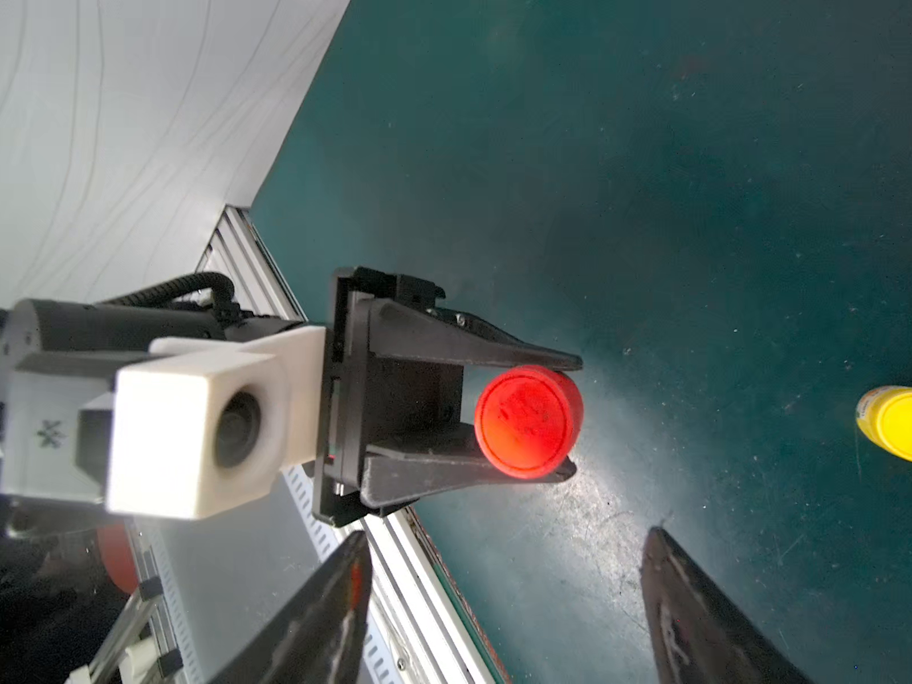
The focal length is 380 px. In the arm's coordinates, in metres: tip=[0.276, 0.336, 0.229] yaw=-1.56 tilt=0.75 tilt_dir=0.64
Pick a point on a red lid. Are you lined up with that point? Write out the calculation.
Red lid: pixel (528, 416)
Where the gripper would land if lowered straight down: (642, 442)
Offset right in the image: about -0.005 m
Offset up in the image: about 0.029 m
Image right, in the arm's axes = (cos(yaw), sin(yaw)) = (cos(-1.56), sin(-1.56)) = (0.011, -1.000)
Image up, in the arm's axes = (-sin(yaw), cos(yaw)) = (1.000, 0.011)
Move = offset right * image right + offset up * image up = -0.005 * (0.011, -1.000) + 0.029 * (1.000, 0.011) = (0.029, 0.005) m
Target = tip + move = (0.276, 0.336) + (0.029, 0.005) = (0.305, 0.341) m
Distance to move = sqrt(0.029^2 + 0.005^2) = 0.029 m
Lined up (within 0.02 m)? 0.029 >= 0.02, so no
